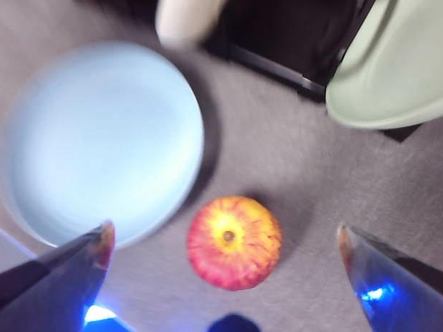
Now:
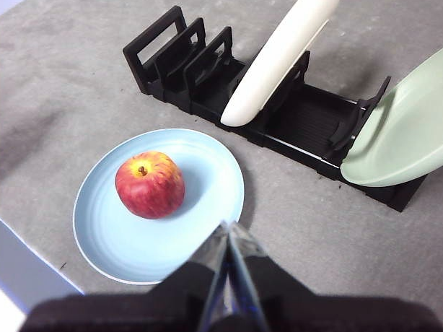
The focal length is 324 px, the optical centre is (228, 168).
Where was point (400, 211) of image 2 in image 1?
[400, 140]
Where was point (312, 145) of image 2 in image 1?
[292, 58]
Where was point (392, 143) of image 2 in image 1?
[399, 50]
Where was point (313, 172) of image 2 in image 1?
[293, 94]
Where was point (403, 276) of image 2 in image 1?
[395, 223]
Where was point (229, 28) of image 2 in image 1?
out of view
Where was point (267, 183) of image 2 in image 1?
[235, 113]
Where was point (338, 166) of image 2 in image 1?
[324, 87]
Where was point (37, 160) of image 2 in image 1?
out of view
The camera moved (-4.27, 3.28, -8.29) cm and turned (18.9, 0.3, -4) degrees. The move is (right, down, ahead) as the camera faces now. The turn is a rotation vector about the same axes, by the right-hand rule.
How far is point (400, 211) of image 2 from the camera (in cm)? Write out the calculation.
Same point in image 1: (400, 140)
Lens distortion: small
Corrected for the turn = (400, 140) rotated by (-18.9, -0.3, 4) degrees = (401, 261)
Disparity in y = 261 - 211 = 50 px
Pixels from centre = 261 - 168 = 93 px
Depth = (focal length · move down - pixels from centre · move ahead) / disparity = (324 · 3.28 - 93 · (-8.29)) / 50 = (1062.72 - (-770.97)) / 50 = 1833.69 / 50 = 36.7 cm
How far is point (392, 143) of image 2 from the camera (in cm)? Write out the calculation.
Same point in image 1: (399, 50)
Lens distortion: small
Corrected for the turn = (399, 50) rotated by (-18.9, -0.3, 4) degrees = (391, 173)
Disparity in y = 173 - 143 = 30 px
Pixels from centre = 173 - 168 = 5 px
Depth = (focal length · move down - pixels from centre · move ahead) / disparity = (324 · 3.28 - 5 · (-8.29)) / 30 = (1062.72 - (-41.45)) / 30 = 1104.17 / 30 = 36.8 cm
